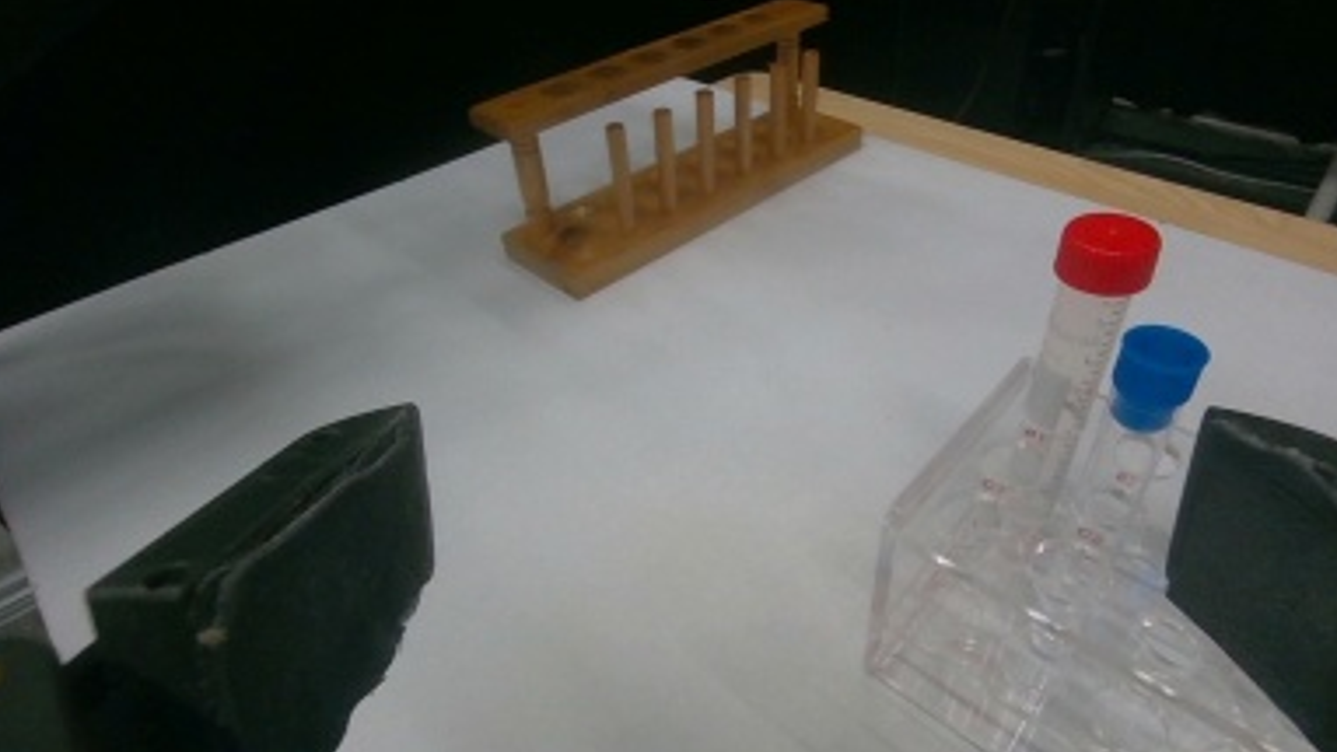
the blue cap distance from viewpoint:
6.1 in
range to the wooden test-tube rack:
15.9 in
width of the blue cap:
0.6 in
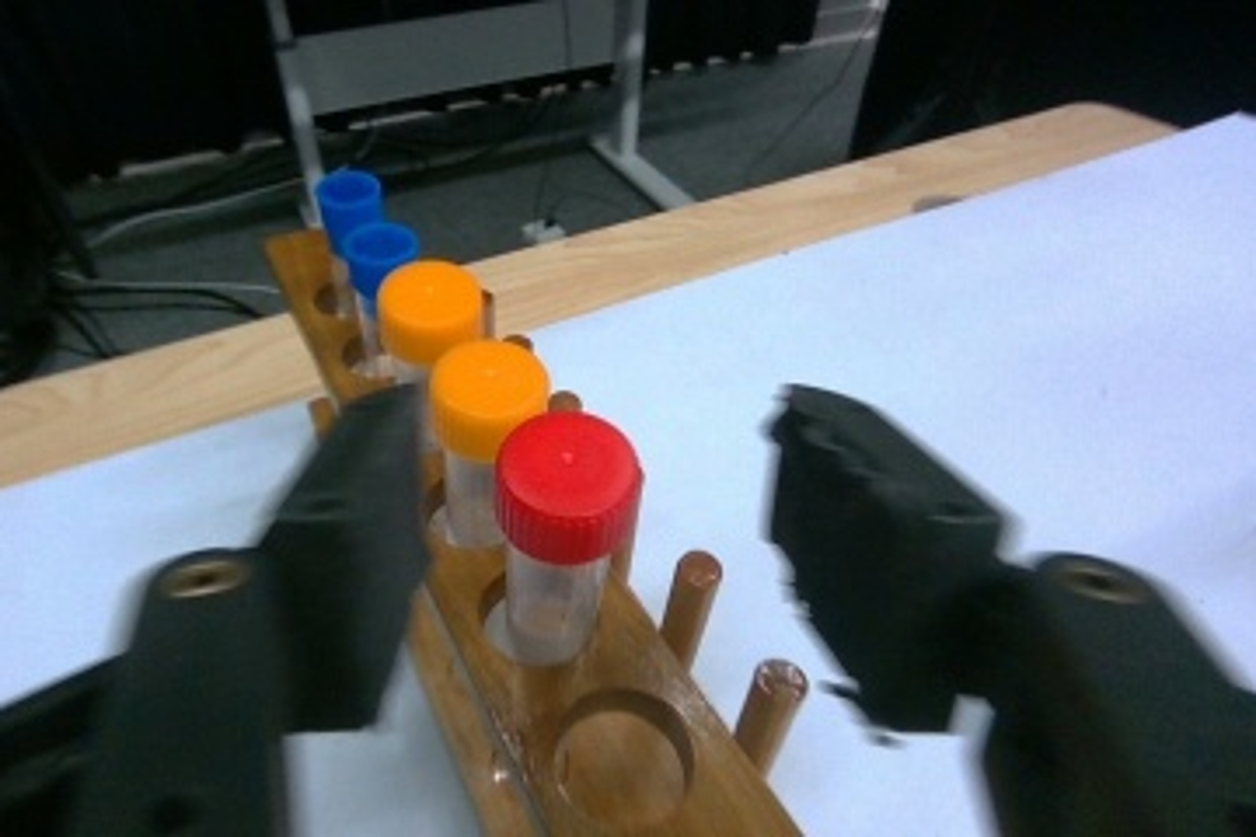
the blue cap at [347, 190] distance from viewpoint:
7.8 in
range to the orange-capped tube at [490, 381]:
5.1 in
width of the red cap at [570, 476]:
0.8 in
